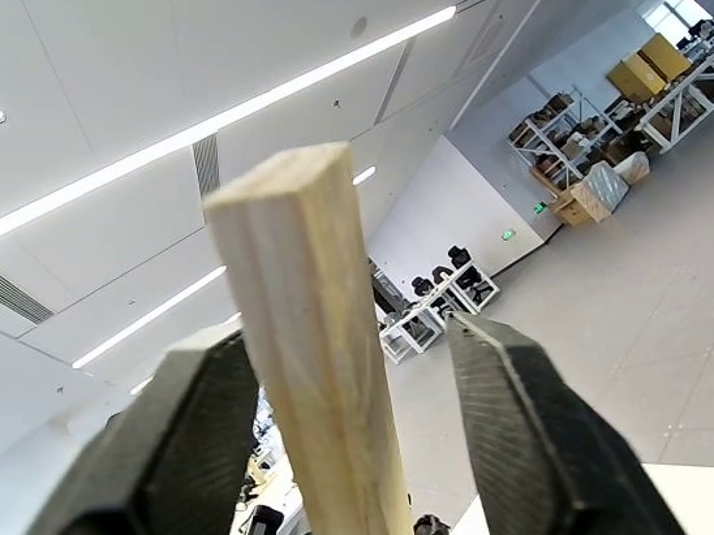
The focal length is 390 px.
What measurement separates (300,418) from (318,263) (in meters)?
0.032

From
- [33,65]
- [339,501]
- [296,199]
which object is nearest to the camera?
[296,199]

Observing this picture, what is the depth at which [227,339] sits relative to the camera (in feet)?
0.262

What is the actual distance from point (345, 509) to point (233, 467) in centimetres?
2.6

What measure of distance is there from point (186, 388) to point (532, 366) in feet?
0.198

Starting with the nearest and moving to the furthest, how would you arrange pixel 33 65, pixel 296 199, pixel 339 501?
pixel 296 199, pixel 339 501, pixel 33 65

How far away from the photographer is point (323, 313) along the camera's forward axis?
66 millimetres

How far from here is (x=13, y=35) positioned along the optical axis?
161.9cm

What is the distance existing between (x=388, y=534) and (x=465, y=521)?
730mm

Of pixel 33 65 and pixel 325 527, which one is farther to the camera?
pixel 33 65

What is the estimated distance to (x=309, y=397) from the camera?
7.1cm

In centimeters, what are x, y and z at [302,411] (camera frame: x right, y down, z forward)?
(-1.0, 2.7, 7.3)

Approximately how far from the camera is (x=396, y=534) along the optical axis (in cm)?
10.0

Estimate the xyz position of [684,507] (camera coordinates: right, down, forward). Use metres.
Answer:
(0.363, 0.265, 0.418)

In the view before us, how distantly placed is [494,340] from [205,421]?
5.7 cm

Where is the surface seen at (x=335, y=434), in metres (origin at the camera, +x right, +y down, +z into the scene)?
(-0.004, 0.032, 0.074)

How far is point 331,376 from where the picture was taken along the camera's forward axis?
0.070 meters

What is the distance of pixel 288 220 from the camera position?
6.1cm

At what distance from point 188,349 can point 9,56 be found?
2.278 meters

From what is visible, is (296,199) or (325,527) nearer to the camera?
(296,199)

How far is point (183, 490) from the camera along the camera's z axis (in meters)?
0.059

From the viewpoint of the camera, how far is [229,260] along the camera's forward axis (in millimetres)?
63
